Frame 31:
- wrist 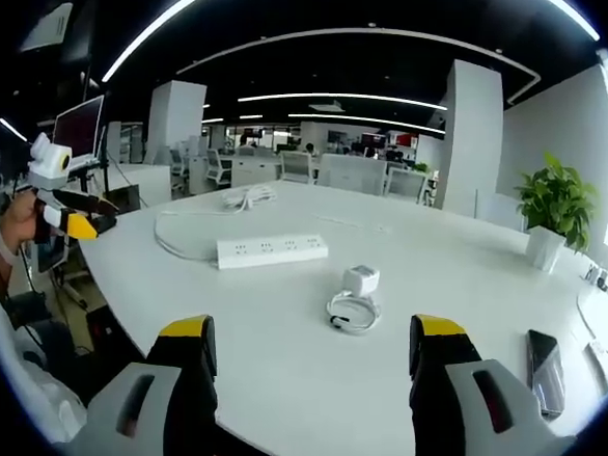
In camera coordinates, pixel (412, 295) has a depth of 0.309 meters.
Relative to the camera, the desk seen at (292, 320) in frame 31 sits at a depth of 0.255 meters.
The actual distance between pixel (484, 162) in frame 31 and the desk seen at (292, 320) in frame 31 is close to 2.856 meters.
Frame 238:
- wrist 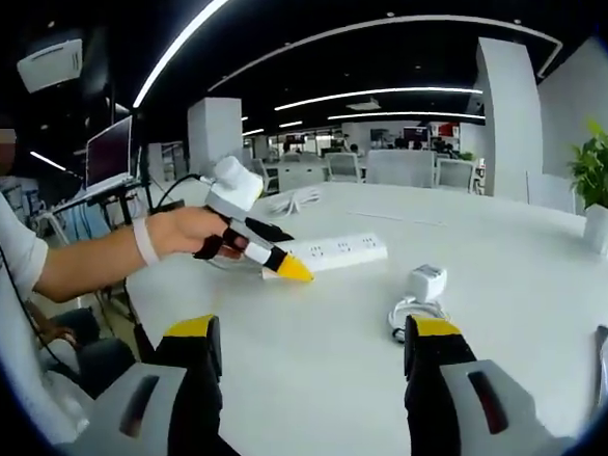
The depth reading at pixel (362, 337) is 0.199 meters.
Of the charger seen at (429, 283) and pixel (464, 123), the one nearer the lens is the charger seen at (429, 283).
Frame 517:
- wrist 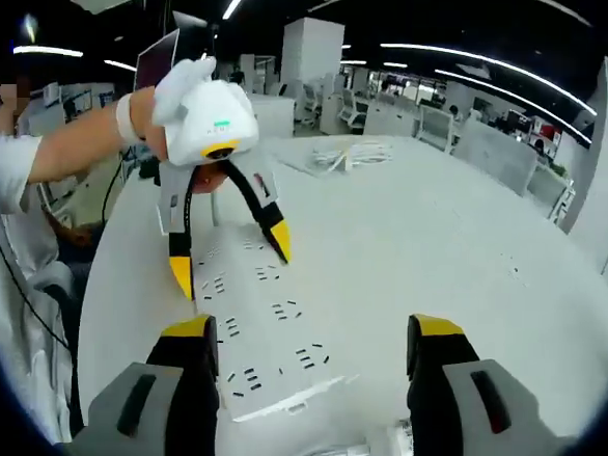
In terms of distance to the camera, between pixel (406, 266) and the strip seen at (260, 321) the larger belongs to pixel (406, 266).
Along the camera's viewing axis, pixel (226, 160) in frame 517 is 0.206 meters out.
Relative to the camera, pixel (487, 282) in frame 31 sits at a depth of 0.338 meters.
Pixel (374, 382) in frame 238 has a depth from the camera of 0.144 meters.
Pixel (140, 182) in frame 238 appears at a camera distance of 1.295 meters.
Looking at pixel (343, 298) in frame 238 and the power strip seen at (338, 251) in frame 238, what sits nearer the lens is pixel (343, 298) in frame 238.
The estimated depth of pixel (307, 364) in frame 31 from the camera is 0.192 meters.
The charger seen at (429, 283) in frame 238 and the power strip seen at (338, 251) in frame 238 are 0.155 meters apart.
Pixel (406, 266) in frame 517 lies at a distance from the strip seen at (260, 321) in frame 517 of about 0.188 meters.
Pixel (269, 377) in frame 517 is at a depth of 0.123 meters.
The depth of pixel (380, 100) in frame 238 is 4.393 meters.
